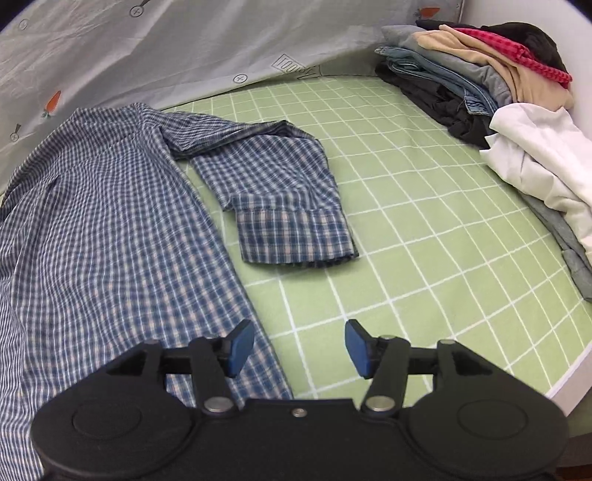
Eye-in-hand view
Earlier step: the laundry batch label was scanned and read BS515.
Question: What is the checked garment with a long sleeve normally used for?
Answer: Wearing on the upper body

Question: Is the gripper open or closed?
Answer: The gripper is open.

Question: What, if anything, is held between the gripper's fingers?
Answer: Nothing is held between the gripper's fingers.

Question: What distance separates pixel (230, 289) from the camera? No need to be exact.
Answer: 20 cm.

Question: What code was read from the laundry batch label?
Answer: The laundry batch label read BS515.

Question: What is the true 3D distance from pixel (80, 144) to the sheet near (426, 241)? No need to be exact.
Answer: 55 cm.

